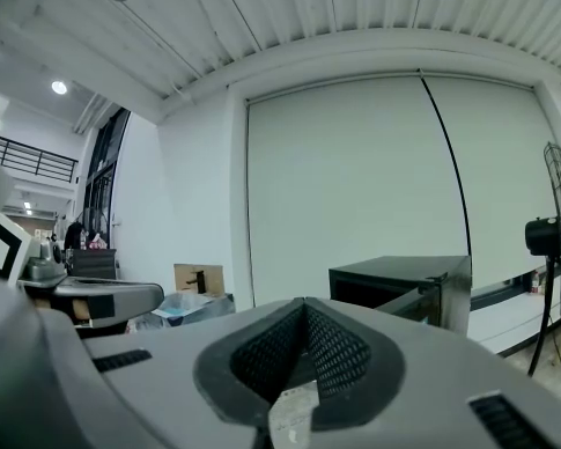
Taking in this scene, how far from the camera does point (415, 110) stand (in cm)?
101.2

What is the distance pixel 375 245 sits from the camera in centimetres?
112.3

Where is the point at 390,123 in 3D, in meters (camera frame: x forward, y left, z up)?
(1.097, -0.859, 0.813)

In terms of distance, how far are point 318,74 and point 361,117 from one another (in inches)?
24.31

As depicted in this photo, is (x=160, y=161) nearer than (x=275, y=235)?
No

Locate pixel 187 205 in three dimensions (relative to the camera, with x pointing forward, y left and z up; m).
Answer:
(1.552, 0.859, 0.168)

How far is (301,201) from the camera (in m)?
1.346

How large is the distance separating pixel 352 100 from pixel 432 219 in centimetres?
118.3

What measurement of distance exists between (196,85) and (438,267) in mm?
2488

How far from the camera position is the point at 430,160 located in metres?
0.975

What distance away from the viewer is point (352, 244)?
1187 mm

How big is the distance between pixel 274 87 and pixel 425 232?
1865mm

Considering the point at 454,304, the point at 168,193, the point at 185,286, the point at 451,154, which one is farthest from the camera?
the point at 168,193

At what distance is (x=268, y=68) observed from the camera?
51.31 inches

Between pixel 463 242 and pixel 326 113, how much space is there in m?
1.508

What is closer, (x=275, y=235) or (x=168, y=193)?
(x=275, y=235)

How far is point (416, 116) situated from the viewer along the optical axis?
1.010 metres

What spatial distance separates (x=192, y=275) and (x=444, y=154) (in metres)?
2.261

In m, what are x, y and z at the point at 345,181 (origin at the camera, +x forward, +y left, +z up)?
(1.223, -0.481, 0.326)

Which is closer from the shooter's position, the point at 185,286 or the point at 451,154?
the point at 451,154

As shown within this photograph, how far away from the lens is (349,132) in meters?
1.220

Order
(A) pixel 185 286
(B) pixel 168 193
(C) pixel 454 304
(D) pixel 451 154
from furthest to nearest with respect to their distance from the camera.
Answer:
(B) pixel 168 193 > (A) pixel 185 286 > (D) pixel 451 154 > (C) pixel 454 304

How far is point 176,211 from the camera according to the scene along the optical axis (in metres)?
1.613
